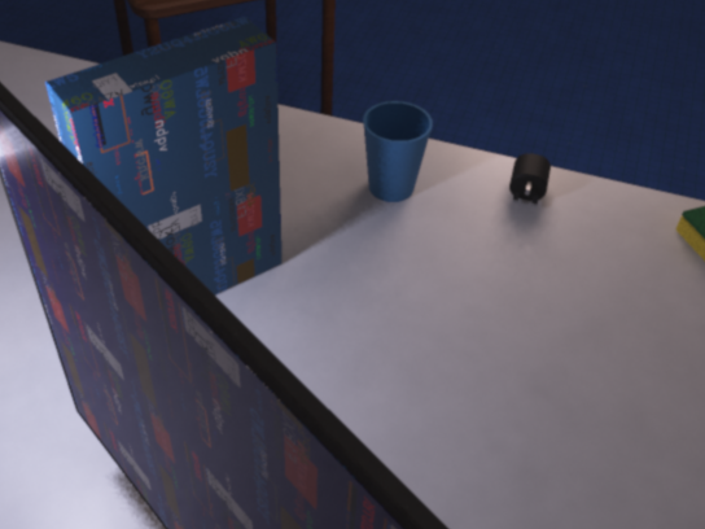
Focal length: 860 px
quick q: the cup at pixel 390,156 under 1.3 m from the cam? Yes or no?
yes

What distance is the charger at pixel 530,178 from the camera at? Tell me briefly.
Depth: 0.997 m.

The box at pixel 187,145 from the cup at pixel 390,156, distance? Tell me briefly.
Around 0.278 m, point to point.

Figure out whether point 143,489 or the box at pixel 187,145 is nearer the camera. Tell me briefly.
It looks like point 143,489 is nearer.

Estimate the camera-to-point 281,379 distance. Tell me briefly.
Around 0.323 m.

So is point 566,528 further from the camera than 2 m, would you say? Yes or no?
no

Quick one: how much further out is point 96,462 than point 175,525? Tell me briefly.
Depth difference is 0.156 m.

